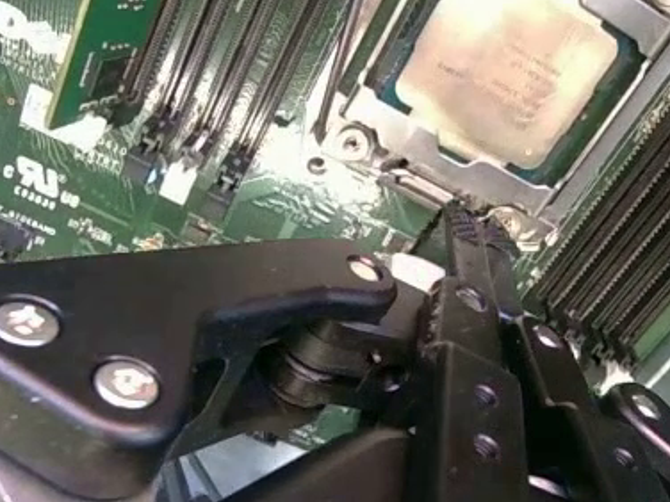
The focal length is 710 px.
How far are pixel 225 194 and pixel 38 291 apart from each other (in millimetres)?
106

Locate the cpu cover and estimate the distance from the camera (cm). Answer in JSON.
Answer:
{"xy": [653, 63], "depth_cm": 16.8}

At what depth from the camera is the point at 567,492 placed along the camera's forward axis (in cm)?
8.8

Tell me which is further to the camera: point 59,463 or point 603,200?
point 603,200

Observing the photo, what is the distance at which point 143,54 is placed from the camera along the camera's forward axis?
0.177 m

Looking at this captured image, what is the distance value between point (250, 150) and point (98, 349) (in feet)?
0.401

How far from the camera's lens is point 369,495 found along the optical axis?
0.244 ft

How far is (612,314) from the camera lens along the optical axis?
0.665 feet

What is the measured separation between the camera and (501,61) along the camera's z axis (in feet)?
0.548

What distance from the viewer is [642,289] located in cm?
19.9

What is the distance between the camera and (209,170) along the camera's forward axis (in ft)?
0.604

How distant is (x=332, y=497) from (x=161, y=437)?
0.72 inches

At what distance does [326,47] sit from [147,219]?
7.1 centimetres

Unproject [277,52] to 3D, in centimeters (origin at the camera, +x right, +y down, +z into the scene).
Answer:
(-1.4, -4.8, 17.7)

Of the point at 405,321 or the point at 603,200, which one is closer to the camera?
the point at 405,321

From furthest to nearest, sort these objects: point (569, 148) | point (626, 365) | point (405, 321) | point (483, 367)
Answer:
1. point (626, 365)
2. point (569, 148)
3. point (405, 321)
4. point (483, 367)

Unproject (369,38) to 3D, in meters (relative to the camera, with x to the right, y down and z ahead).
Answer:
(0.009, -0.051, 0.172)

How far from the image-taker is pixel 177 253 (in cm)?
9.6
